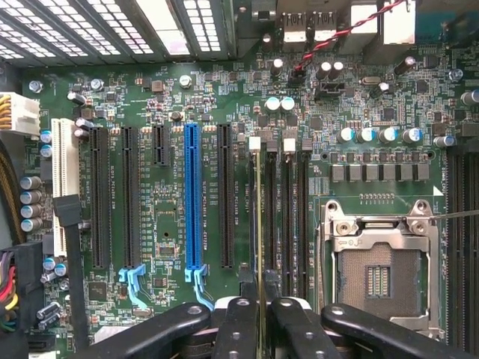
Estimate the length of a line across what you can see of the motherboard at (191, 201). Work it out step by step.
Actual size ≈ 26.7 cm
Edges: (32, 208), (447, 191)
Apparent size = sqrt((447 - 32)^2 + (208 - 191)^2) = 415 px
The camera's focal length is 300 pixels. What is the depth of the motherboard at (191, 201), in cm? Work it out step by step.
Distance = focal length * actual size / apparent size = 300 * 26.7 / 415 = 19.3 cm
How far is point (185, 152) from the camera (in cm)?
18.2
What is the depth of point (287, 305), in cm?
10.5
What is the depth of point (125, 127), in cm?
18.2
